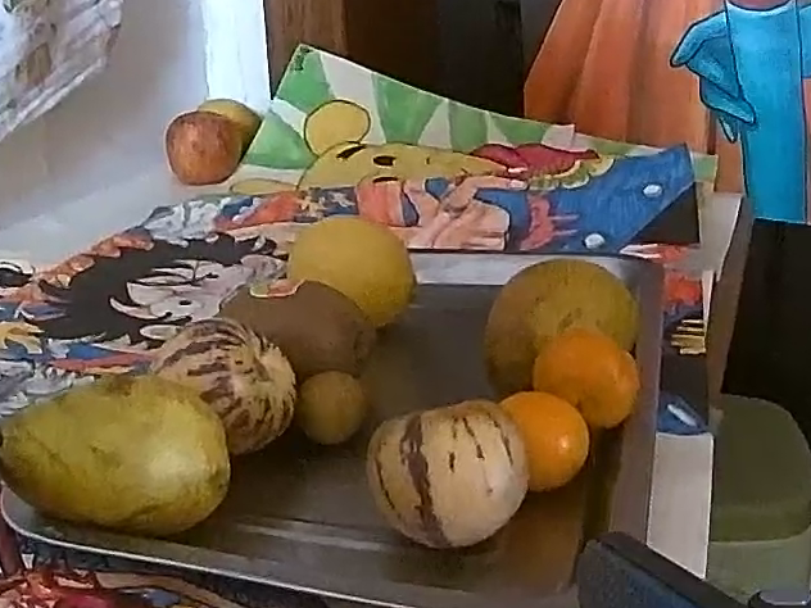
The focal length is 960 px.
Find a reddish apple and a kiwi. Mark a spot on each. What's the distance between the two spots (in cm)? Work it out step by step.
Reddish apple: at (202, 145), depth ≈ 76.6 cm
Kiwi: at (304, 325), depth ≈ 36.6 cm
Offset across the image ≈ 15.4 cm
Depth offset = 76.6 - 36.6 = 40.0 cm
Distance = √(offset across the image² + depth offset²) = √(15.4² + 40.0²) = 42.9 cm
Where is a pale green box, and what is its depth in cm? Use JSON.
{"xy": [760, 491], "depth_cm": 73.9}
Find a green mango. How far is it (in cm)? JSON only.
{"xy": [114, 453], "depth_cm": 27.9}
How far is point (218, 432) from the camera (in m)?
0.299
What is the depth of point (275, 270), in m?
0.560
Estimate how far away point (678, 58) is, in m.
0.874
